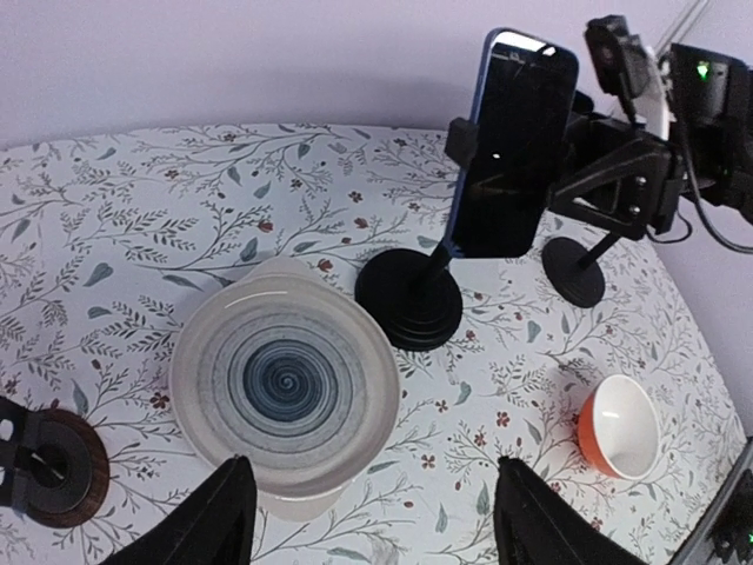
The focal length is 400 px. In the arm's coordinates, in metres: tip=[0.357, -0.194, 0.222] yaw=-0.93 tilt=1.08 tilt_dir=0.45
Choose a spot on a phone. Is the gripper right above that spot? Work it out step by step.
Phone: pixel (524, 97)
Where the gripper would land: (283, 501)
Gap right in the picture ≈ 0.085 m
Gap up in the picture ≈ 0.193 m
Picture right, in the arm's axes = (cos(yaw), sin(yaw)) = (cos(-0.93), sin(-0.93)) = (0.598, -0.802)
Picture up, in the arm's axes = (-sin(yaw), cos(yaw)) = (0.802, 0.598)
Move = gap right · picture right + gap up · picture up = 0.085 · (0.598, -0.802) + 0.193 · (0.802, 0.598) = (0.206, 0.047) m
New position = tip + move = (0.357, -0.194) + (0.206, 0.047) = (0.563, -0.147) m
Length of the move = √(0.206² + 0.047²) = 0.211 m
Lined up (within 0.02 m)? 0.211 ≥ 0.02, so no
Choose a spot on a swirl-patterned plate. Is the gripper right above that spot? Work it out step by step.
Swirl-patterned plate: pixel (284, 371)
Where the gripper would land: (283, 501)
Gap right in the picture ≈ -0.005 m
Gap up in the picture ≈ 0.105 m
Picture right, in the arm's axes = (cos(yaw), sin(yaw)) = (cos(-0.93), sin(-0.93)) = (0.598, -0.802)
Picture up, in the arm's axes = (-sin(yaw), cos(yaw)) = (0.802, 0.598)
Move = gap right · picture right + gap up · picture up = -0.005 · (0.598, -0.802) + 0.105 · (0.802, 0.598) = (0.081, 0.067) m
New position = tip + move = (0.357, -0.194) + (0.081, 0.067) = (0.438, -0.127) m
Length of the move = √(0.081² + 0.067²) = 0.105 m
Lined up (within 0.02 m)? 0.105 ≥ 0.02, so no
